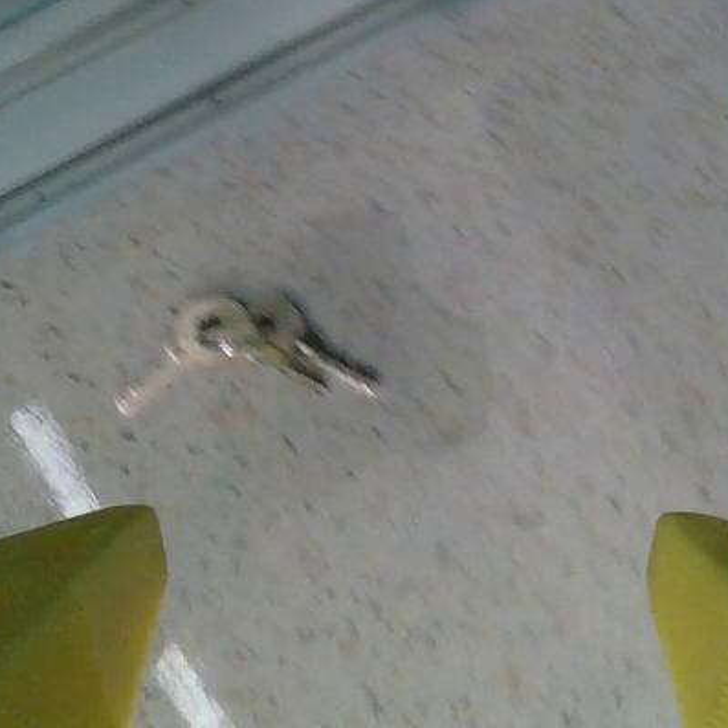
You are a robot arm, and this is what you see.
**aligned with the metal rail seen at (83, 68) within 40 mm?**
No

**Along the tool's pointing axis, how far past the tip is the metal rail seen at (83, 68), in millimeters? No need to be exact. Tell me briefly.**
About 131 mm, forward only.

